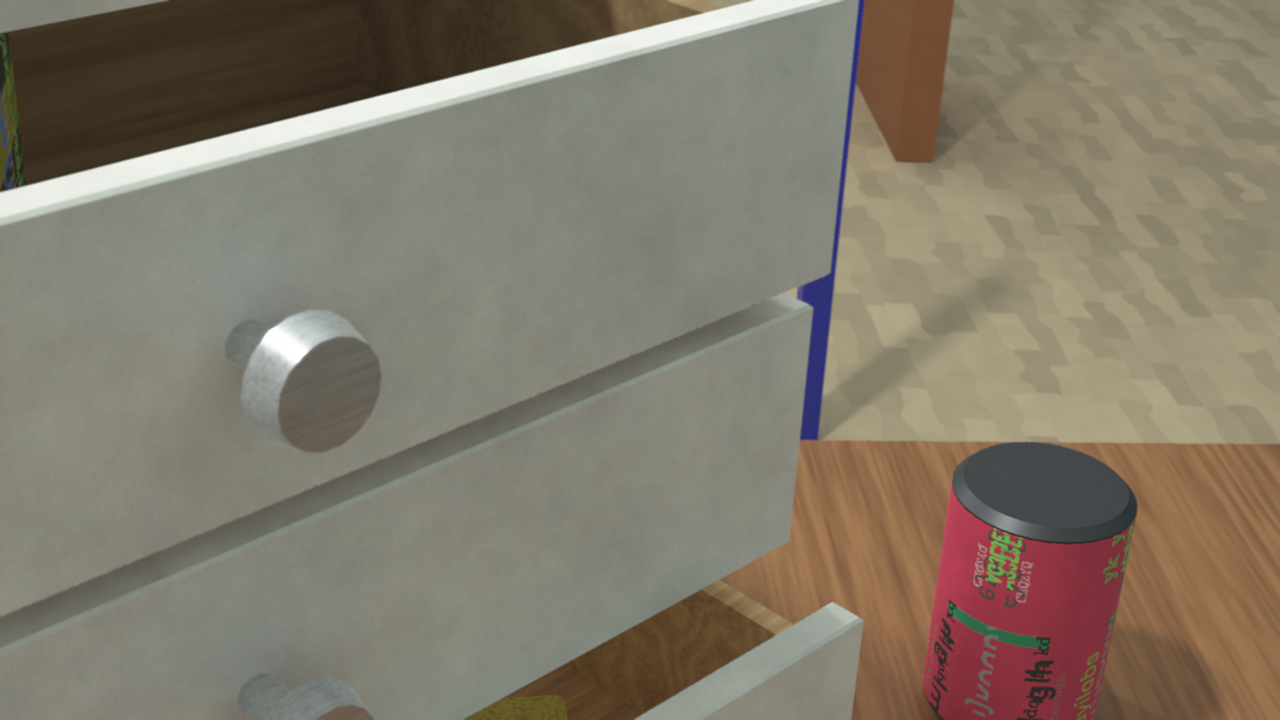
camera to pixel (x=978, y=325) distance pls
2.60 m.
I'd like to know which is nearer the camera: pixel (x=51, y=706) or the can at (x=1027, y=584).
Pixel (x=51, y=706).
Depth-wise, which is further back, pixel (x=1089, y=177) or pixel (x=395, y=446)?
Pixel (x=1089, y=177).
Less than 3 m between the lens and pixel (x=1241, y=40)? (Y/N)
N.
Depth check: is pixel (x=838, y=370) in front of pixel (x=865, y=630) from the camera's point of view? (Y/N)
N.
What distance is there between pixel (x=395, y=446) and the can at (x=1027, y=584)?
0.38 m.
